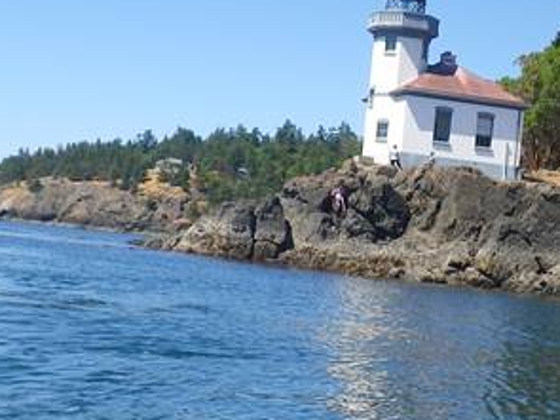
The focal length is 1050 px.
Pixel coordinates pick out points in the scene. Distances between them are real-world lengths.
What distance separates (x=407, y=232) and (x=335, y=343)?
34.3 meters

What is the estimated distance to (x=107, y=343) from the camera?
987 inches

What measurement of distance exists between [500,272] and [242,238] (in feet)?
66.8

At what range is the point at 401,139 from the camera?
6360 cm

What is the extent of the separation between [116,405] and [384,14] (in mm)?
52596

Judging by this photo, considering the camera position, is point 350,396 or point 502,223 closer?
point 350,396

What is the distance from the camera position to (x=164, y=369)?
846 inches

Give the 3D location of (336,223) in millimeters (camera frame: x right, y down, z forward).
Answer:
(3491, 814, 64641)

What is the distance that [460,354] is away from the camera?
26.6m

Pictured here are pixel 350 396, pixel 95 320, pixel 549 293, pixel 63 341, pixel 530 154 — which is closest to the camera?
pixel 350 396

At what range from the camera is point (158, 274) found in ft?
169

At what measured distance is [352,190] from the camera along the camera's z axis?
208ft

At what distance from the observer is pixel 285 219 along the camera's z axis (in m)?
68.2

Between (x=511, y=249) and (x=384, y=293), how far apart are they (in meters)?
12.0

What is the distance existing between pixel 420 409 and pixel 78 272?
112ft

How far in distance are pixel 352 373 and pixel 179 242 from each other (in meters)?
56.0

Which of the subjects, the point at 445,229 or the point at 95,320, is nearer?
the point at 95,320

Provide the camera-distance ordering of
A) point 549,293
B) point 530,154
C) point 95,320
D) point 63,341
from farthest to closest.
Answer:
point 530,154 → point 549,293 → point 95,320 → point 63,341

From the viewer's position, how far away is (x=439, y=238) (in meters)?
59.3

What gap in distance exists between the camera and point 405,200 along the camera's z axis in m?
61.9

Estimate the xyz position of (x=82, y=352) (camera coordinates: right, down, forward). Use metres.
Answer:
(-4.36, 3.14, 23.18)

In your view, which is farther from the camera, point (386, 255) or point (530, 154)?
point (530, 154)

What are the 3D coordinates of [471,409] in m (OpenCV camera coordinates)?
(3.45, 3.59, 19.03)
